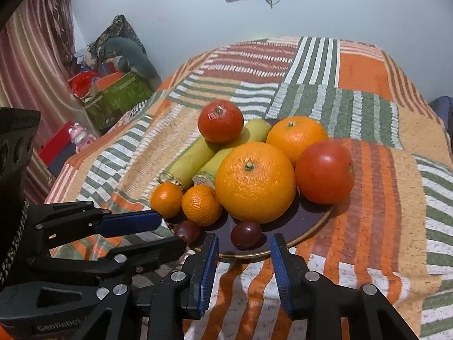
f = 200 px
[request] How wide is the big orange @ [254, 179] from the gripper's point of view?
a) 9 cm
b) 6 cm
c) 14 cm
d) 21 cm
[reply] b
[request] What distance is there between the big orange @ [254, 179] and the tomato @ [324, 166]?
a) 5 cm
b) 10 cm
c) 2 cm
[reply] a
[request] depth from camera for the tomato @ [324, 166]
a) 6 cm
b) 13 cm
[reply] b
